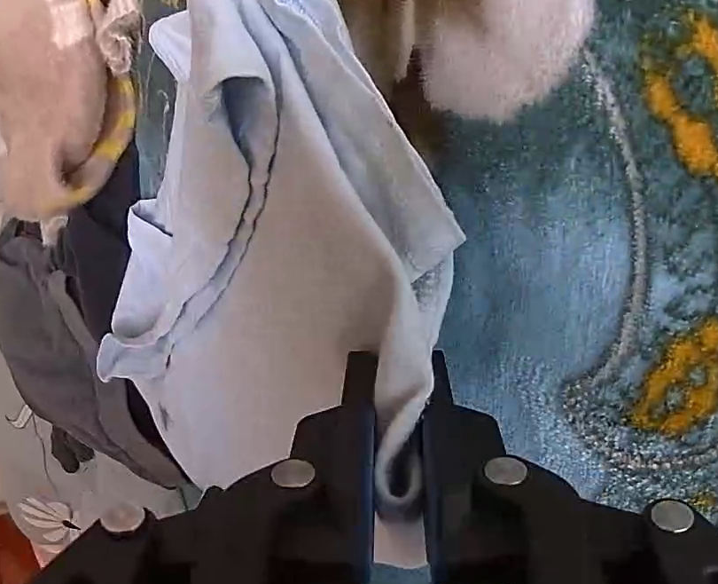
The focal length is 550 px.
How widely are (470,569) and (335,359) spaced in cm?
6.6

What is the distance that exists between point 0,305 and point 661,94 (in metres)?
0.61

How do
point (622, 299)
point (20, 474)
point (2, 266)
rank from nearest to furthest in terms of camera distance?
point (622, 299) < point (2, 266) < point (20, 474)

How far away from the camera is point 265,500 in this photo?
77mm

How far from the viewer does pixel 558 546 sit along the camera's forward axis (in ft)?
0.21

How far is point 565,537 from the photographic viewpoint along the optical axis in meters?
0.07

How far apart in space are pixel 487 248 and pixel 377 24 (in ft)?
0.21

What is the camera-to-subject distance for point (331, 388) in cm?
13.1

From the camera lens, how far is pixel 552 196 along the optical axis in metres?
0.10

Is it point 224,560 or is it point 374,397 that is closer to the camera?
point 224,560

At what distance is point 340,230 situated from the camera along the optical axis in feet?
0.38

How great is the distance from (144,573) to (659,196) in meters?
0.10

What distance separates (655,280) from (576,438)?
4.2cm

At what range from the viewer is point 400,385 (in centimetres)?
10.6

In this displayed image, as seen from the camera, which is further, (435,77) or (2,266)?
(2,266)

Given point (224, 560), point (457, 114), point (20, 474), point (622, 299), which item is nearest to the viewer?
point (224, 560)

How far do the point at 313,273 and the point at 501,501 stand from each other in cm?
6.9

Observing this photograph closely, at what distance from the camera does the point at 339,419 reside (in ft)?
0.32

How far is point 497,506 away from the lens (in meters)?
0.08

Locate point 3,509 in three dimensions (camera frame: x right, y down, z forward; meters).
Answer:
(-1.298, 0.835, 1.569)

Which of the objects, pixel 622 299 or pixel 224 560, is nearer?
pixel 224 560

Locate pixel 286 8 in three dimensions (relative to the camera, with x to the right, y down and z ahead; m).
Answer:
(-0.018, -0.066, 0.115)

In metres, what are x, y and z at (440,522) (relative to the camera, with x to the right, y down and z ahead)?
(0.012, 0.035, 0.076)
